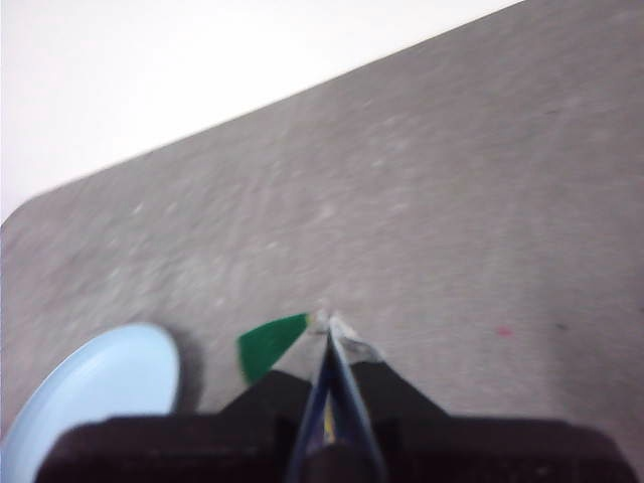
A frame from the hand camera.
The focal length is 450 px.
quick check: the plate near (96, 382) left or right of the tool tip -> left
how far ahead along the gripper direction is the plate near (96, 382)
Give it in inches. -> approximately 10.7 in
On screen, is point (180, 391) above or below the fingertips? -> below
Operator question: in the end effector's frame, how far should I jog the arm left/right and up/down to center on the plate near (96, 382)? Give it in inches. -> 9.5 in to the left / 9.3 in down
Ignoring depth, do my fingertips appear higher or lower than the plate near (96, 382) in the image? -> higher
